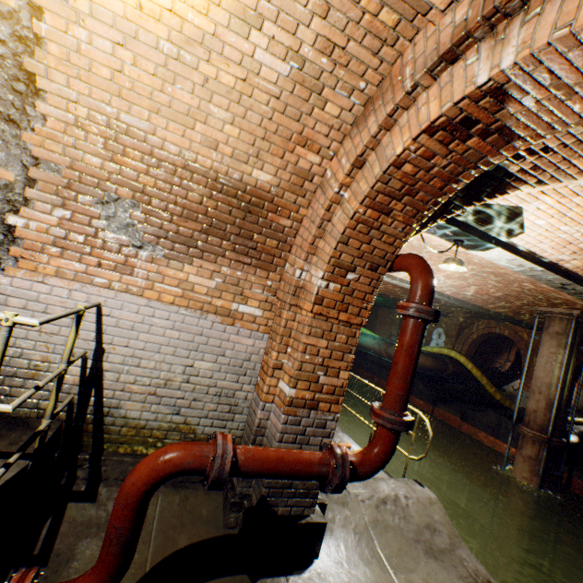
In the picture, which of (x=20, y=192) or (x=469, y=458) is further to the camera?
(x=469, y=458)

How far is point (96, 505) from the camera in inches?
110

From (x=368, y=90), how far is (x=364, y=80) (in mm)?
92

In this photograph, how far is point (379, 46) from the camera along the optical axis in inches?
88.6

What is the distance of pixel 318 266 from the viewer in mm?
3087

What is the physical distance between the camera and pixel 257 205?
3.24 m

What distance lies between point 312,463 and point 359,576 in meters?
1.78

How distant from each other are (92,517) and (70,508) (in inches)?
8.5

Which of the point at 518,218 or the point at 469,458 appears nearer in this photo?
the point at 518,218

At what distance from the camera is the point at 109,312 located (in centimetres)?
303

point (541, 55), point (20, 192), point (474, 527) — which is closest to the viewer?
point (541, 55)

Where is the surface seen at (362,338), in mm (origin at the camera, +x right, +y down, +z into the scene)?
(4860, 3152, 20072)

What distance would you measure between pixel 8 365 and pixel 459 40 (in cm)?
440

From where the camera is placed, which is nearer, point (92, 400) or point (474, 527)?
point (92, 400)

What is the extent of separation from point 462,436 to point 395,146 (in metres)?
16.0

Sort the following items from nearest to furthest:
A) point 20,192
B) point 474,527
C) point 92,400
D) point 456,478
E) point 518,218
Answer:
1. point 20,192
2. point 92,400
3. point 518,218
4. point 474,527
5. point 456,478

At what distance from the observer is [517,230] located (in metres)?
4.54

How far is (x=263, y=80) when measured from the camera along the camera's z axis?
2.51 m

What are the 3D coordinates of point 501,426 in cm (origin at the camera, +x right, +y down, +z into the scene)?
(897, 577, 1261)

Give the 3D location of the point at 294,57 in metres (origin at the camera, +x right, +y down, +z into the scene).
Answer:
(0.03, -1.88, 2.37)

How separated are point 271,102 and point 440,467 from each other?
17911 millimetres

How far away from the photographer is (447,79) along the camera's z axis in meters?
1.95

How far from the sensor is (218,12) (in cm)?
215
